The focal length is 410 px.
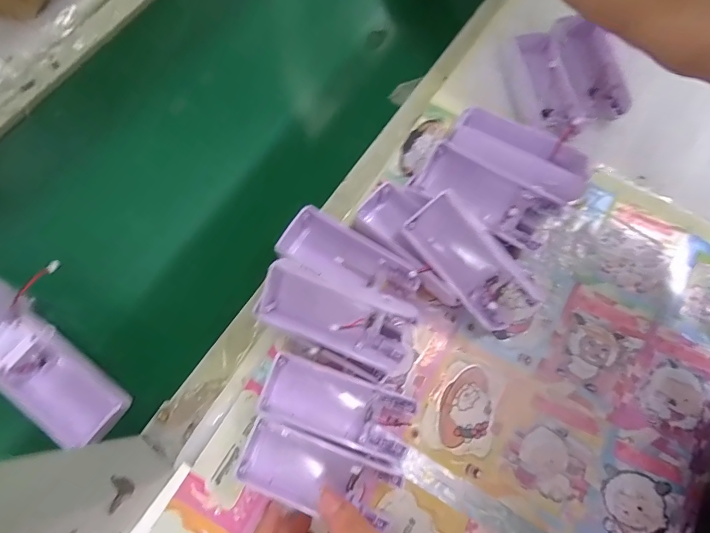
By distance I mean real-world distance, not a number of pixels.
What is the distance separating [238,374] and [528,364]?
0.225m

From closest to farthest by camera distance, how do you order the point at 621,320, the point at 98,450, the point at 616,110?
the point at 98,450 < the point at 621,320 < the point at 616,110

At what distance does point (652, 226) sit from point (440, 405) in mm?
243

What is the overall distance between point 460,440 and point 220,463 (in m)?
0.176

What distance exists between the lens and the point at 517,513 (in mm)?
292

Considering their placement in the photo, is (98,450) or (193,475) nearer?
(98,450)

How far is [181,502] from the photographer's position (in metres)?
0.283

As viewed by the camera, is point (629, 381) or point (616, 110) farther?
point (616, 110)

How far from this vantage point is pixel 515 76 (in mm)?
393

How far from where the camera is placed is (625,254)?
35.2 cm

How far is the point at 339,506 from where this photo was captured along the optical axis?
9.89 inches

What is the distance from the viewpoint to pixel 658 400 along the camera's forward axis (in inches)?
12.43

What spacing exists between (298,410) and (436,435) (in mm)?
104

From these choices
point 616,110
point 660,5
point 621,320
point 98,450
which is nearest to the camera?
point 98,450

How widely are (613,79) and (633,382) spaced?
0.885ft

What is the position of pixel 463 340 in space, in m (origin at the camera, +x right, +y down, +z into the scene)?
(0.087, 0.059, 0.328)

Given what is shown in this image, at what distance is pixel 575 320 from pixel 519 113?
20.4 centimetres

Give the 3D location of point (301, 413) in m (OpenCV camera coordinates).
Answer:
(-0.040, 0.109, 0.306)

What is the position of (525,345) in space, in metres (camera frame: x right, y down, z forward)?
(0.136, 0.063, 0.328)

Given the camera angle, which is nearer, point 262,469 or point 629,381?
point 262,469

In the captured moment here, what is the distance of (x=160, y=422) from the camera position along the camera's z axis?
12.09 inches

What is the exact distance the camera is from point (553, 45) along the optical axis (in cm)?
38.5

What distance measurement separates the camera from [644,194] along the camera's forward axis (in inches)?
14.46
